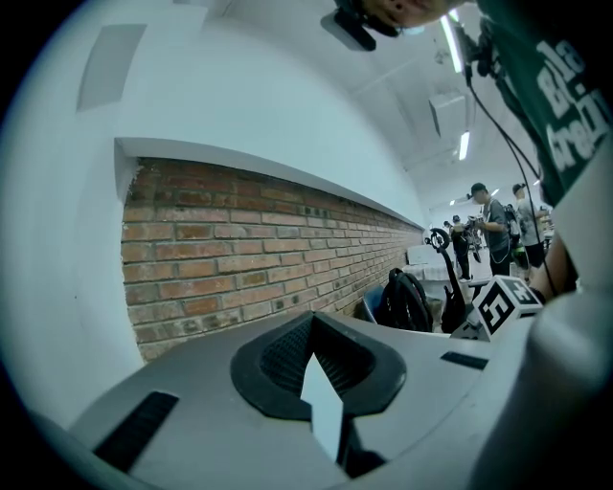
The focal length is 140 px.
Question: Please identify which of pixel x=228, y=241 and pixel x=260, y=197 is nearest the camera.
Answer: Pixel x=228, y=241.

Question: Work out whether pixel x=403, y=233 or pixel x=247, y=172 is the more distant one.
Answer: Pixel x=403, y=233.

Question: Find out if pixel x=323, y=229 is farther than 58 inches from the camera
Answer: Nope.

